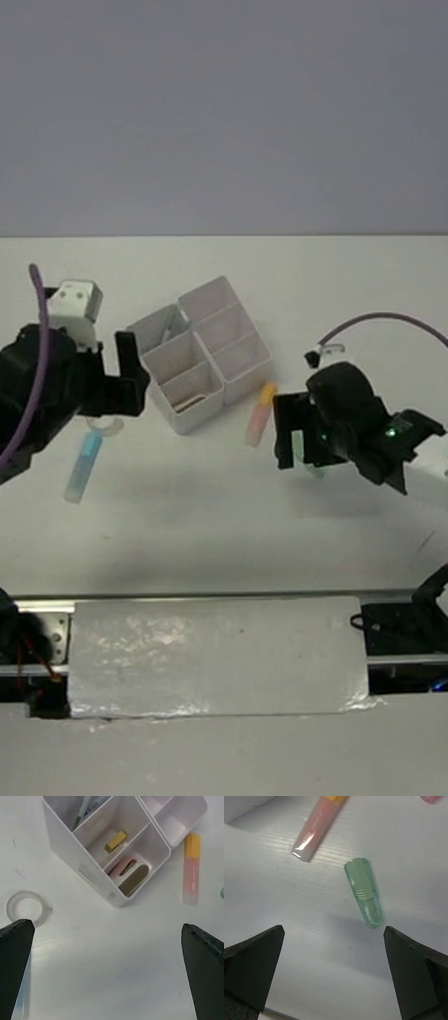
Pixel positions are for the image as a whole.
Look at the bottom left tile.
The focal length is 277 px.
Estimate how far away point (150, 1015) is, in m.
0.385
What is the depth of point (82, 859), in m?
0.337
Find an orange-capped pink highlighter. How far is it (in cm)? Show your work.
Location: (191, 868)
Edge pixels: (189, 904), (192, 833)
Size in the image = √((192 − 189)² + (904 − 833)²) = 71 px
Real size ≈ 11.4 cm
Depth = focal length × real size / size in the image = 277 × 11.4 / 71 = 44.5 cm
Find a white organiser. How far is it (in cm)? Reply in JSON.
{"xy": [80, 831], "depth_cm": 31.9}
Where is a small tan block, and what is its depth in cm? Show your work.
Location: (115, 840)
Edge pixels: (106, 851), (124, 832)
Size in the image = √((124 − 106)² + (851 − 832)²) = 26 px
Real size ≈ 3.8 cm
Depth = focal length × real size / size in the image = 277 × 3.8 / 26 = 40.5 cm
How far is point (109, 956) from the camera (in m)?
0.391
